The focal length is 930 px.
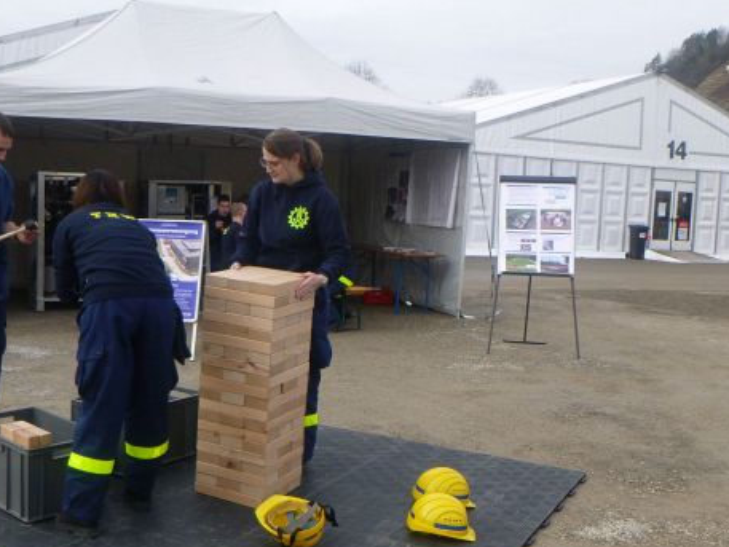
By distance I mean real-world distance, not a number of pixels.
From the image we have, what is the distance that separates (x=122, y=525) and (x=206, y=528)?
0.39m

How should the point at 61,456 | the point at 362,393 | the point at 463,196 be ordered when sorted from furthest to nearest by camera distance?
the point at 463,196, the point at 362,393, the point at 61,456

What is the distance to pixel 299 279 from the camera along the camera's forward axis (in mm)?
4619

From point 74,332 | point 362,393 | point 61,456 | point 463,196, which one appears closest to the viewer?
point 61,456

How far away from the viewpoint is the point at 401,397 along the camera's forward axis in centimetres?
745

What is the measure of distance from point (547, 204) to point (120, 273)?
688 cm

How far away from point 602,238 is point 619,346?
1624 centimetres

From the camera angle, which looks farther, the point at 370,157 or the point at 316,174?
the point at 370,157

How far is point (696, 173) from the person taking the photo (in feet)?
91.5

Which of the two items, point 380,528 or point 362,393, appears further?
point 362,393

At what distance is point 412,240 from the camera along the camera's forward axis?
523 inches

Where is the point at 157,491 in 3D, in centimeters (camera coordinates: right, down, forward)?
(-107, 113, 468)

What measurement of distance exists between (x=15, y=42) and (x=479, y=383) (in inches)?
796

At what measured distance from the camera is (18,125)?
38.1 ft

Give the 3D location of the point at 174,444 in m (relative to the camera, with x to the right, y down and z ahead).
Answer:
(-1.09, 0.98, 5.24)

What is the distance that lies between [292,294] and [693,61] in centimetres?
8214

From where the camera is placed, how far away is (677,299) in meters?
16.4

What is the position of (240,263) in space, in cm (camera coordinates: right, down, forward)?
(-70, -5, 520)

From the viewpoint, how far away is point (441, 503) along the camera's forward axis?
4.32 metres

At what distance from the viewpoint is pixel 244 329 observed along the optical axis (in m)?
4.48

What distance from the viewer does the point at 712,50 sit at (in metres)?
80.0

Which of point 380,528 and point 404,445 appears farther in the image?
point 404,445

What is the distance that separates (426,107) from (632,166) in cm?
1689
